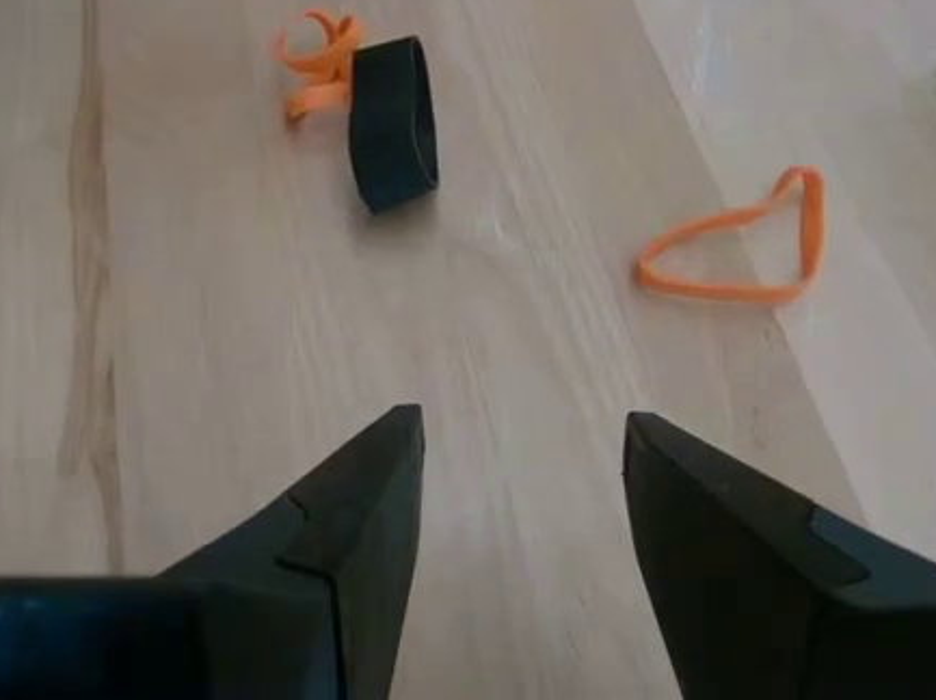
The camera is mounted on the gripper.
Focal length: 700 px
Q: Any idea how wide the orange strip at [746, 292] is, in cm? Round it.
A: Looks like 3cm.
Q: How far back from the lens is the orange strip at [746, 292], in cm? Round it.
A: The orange strip at [746, 292] sits about 21cm away.
